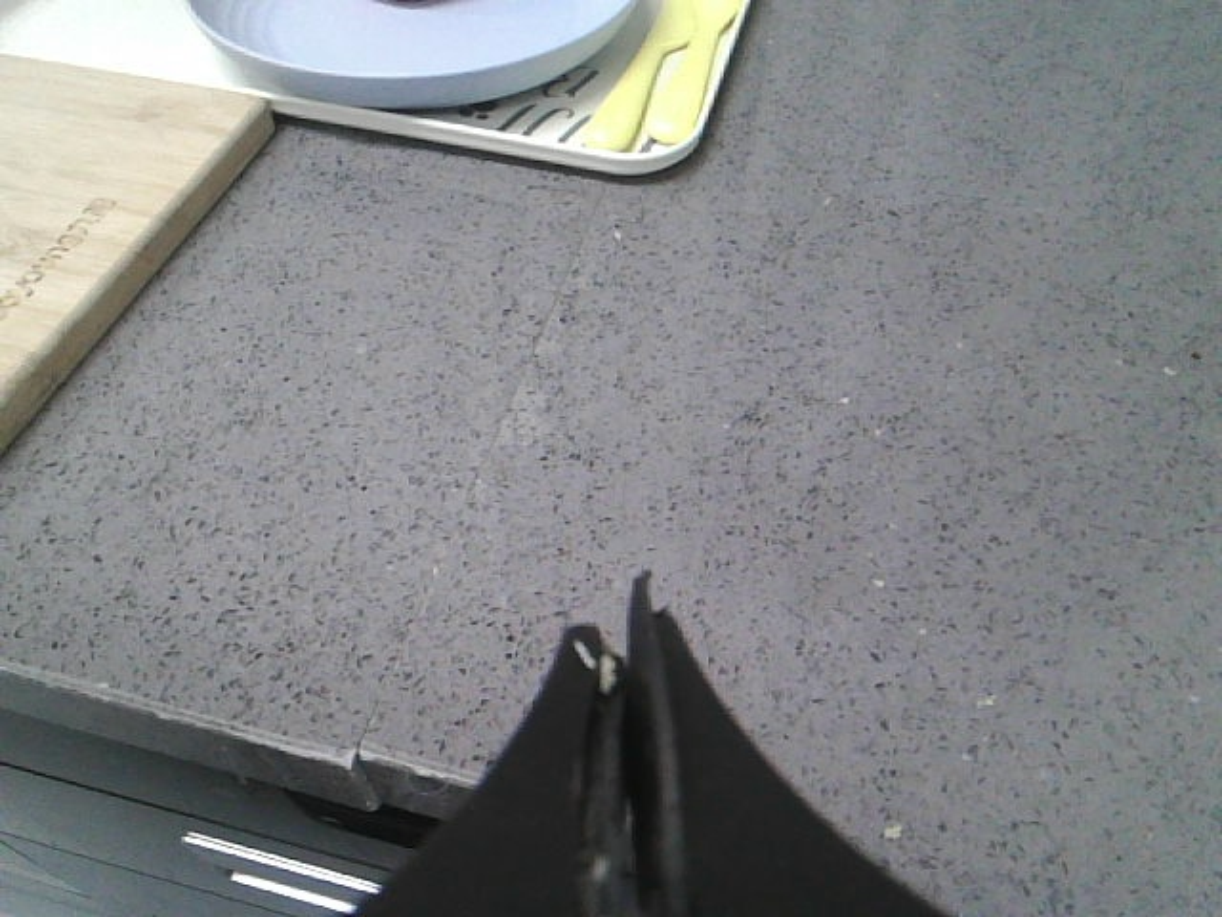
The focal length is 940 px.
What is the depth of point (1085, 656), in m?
0.270
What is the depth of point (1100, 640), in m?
0.273
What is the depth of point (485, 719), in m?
0.256
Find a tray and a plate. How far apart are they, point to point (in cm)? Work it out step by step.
Tray: pixel (128, 37), depth ≈ 47.8 cm
Plate: pixel (346, 52), depth ≈ 46.8 cm
Offset in the image plane ≈ 11.2 cm
Depth offset = 47.8 − 46.8 = 1.0 cm
Straight-line distance = √(offset in the image plane² + depth offset²) = √(11.2² + 1.0²) = 11.2 cm
